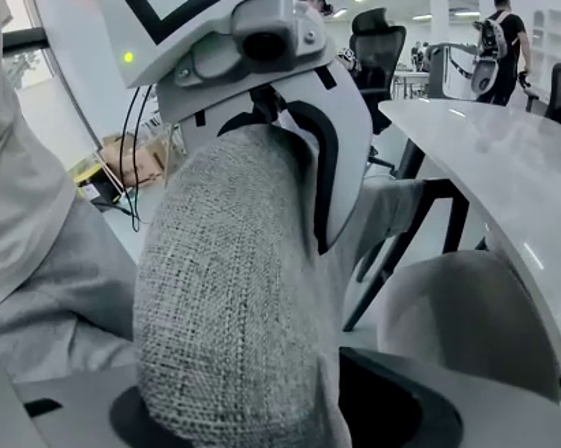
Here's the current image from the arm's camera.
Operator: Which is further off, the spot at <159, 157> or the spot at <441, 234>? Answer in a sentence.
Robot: For the spot at <159, 157> versus the spot at <441, 234>, the deeper object is the spot at <159, 157>.
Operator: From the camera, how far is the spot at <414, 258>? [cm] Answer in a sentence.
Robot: Measured from the camera, the spot at <414, 258> is 101.0 cm away.
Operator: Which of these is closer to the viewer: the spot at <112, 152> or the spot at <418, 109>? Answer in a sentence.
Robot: Of the spot at <418, 109> and the spot at <112, 152>, the one nearer the lens is the spot at <418, 109>.
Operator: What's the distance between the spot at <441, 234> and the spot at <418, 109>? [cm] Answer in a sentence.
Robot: The straight-line distance between the spot at <441, 234> and the spot at <418, 109> is 105.8 cm.
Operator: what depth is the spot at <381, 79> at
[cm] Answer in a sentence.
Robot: Relative to the camera, the spot at <381, 79> sits at a depth of 116.1 cm.
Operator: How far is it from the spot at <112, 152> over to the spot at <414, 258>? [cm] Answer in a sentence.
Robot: Taking depth into account, the spot at <112, 152> and the spot at <414, 258> are 339.0 cm apart.
